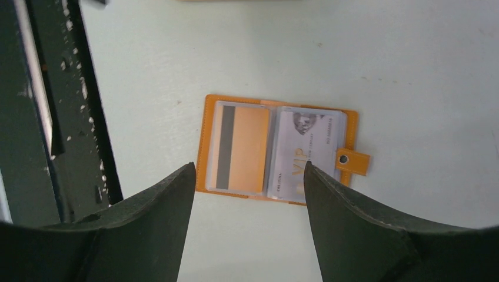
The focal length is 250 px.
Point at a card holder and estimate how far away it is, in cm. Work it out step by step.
Location: (264, 135)
Edges: (199, 142), (368, 162)
Span in pixels = √((368 − 199)² + (162 − 142)²) = 170 px
True span ≈ 17.3 cm
Distance = focal length × true span ÷ span in pixels = 250 × 17.3 ÷ 170 = 25.4 cm
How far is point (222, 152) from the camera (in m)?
0.261
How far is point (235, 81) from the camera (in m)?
0.272
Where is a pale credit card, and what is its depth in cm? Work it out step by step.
Location: (309, 138)
Edges: (272, 151), (335, 158)
Span in pixels = √((335 − 272)² + (158 − 151)²) = 63 px
True span ≈ 6.2 cm
Distance = focal length × true span ÷ span in pixels = 250 × 6.2 ÷ 63 = 24.6 cm
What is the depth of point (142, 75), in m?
0.280
